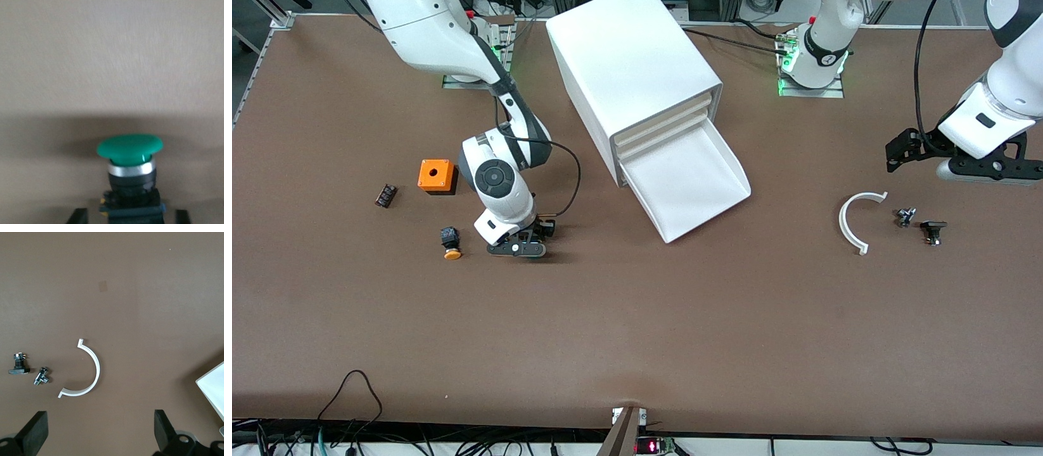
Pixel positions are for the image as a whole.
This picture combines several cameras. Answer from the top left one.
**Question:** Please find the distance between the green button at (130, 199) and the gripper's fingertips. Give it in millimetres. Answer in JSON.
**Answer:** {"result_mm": 20}

